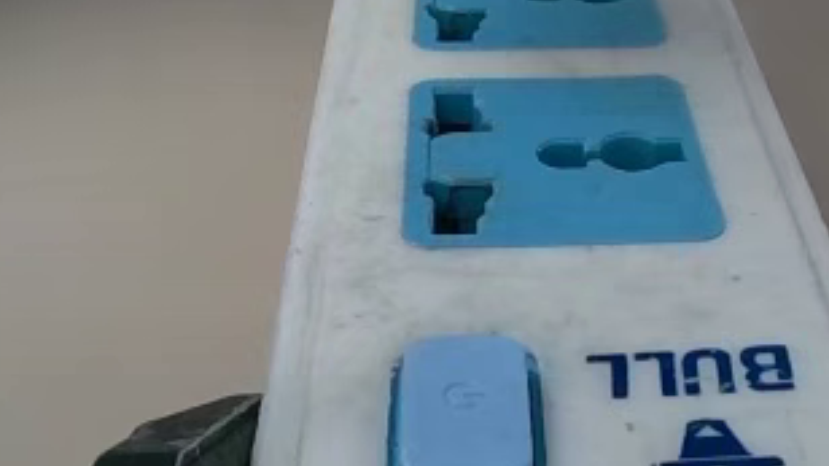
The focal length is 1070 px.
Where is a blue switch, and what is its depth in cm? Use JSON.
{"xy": [466, 437], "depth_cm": 8.0}
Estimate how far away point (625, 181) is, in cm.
11.1
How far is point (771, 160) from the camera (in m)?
0.11
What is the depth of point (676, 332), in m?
0.09
